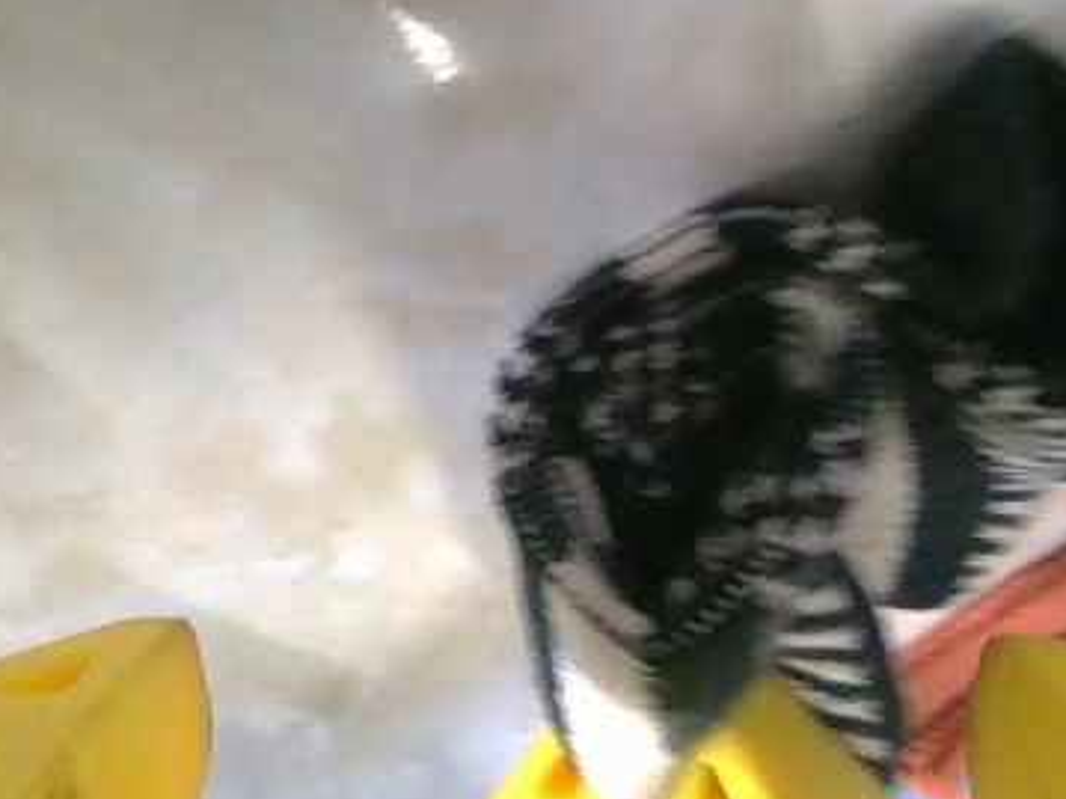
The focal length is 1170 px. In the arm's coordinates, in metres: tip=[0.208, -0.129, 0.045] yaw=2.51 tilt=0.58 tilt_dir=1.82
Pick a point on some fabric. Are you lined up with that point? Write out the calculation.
Fabric: pixel (788, 423)
Going straight down, the gripper lands at: (498, 512)
Error right in the picture: about 0.028 m
Error up in the picture: about 0.001 m
Picture right, in the arm's axes = (cos(yaw), sin(yaw)) = (cos(2.51), sin(2.51)) = (-0.807, 0.590)
Picture up, in the arm's axes = (-sin(yaw), cos(yaw)) = (-0.590, -0.807)
Move = error right * picture right + error up * picture up = 0.028 * (-0.807, 0.590) + 0.001 * (-0.590, -0.807) = (-0.023, 0.016) m
Goal = tip + move = (0.208, -0.129) + (-0.023, 0.016) = (0.185, -0.113) m
Length of the move = sqrt((-0.023)^2 + 0.016^2) = 0.028 m
Lined up (within 0.02 m)? 0.028 >= 0.02, so no
